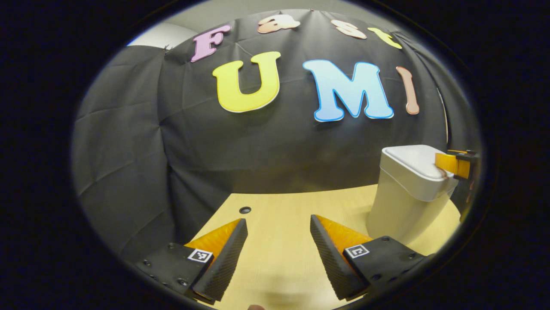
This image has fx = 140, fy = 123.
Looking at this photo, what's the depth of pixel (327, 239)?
About 8.8 cm.
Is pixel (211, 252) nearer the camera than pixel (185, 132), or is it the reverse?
Pixel (211, 252).
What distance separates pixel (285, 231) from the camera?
About 42.7 cm.
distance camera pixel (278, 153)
About 60.7 cm.
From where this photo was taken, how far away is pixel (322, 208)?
About 52.6 cm.
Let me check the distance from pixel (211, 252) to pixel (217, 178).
About 69.6 cm.
